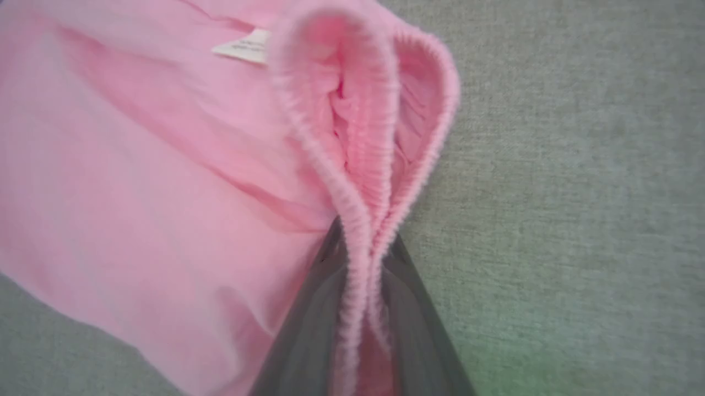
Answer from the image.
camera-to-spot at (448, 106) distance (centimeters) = 9.1
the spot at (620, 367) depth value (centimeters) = 7.6
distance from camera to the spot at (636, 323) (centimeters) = 7.7
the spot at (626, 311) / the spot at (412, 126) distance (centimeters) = 8.6
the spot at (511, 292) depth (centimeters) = 8.5
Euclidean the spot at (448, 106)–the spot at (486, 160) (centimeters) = 2.3
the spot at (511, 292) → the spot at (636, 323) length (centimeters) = 3.6
